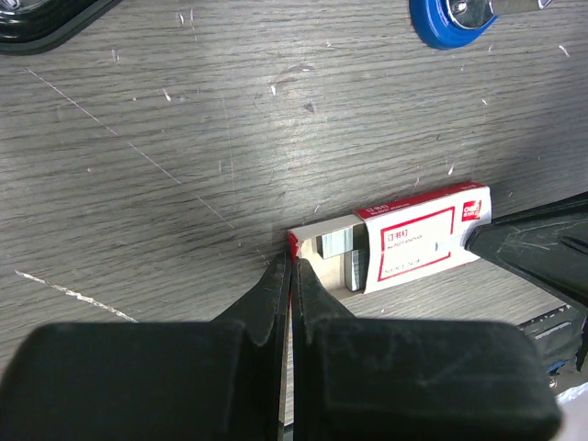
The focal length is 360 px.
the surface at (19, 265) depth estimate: 11.3 cm
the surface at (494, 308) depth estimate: 23.1 cm
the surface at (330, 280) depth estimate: 15.9 cm
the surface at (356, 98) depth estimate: 13.6 cm
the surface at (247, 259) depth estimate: 14.5 cm
